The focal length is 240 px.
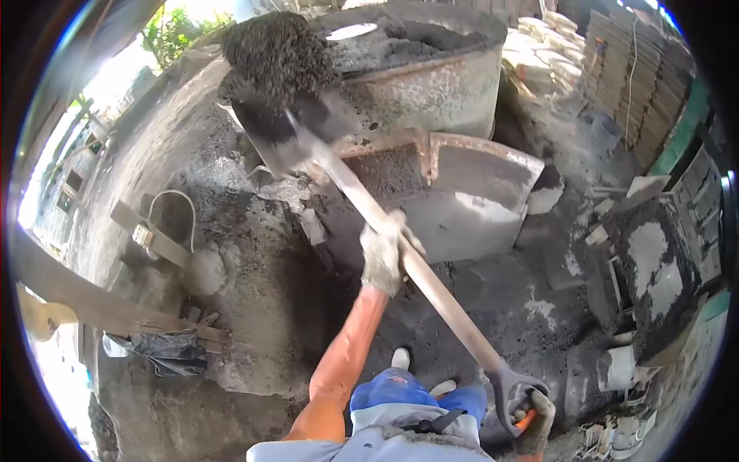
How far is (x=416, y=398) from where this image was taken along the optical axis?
552 millimetres

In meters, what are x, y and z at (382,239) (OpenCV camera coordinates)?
(0.010, 0.011, 0.372)

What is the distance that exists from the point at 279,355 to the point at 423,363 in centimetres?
80.1

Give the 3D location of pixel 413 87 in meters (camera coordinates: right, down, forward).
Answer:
(0.108, -0.419, 0.585)

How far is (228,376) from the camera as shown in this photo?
0.70m

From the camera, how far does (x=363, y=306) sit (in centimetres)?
36.1

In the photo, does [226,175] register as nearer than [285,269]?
Yes

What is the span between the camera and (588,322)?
40.18 inches

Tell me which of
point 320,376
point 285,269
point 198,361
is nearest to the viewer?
point 320,376

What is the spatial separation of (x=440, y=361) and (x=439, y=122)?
122.4 cm

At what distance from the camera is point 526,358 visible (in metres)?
1.08

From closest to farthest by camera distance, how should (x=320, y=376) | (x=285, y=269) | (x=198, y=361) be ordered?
(x=320, y=376)
(x=198, y=361)
(x=285, y=269)

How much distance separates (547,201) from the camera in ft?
3.60

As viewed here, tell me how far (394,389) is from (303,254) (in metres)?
0.87

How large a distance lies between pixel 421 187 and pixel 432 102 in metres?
0.43

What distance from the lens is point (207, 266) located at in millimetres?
789

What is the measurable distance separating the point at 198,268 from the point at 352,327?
82.1cm

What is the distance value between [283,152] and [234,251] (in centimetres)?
60.1

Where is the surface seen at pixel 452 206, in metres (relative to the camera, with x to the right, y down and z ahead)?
(0.358, -0.120, 1.061)

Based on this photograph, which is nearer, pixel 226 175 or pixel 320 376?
pixel 320 376

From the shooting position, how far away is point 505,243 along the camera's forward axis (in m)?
1.30

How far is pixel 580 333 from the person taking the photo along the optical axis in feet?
3.37
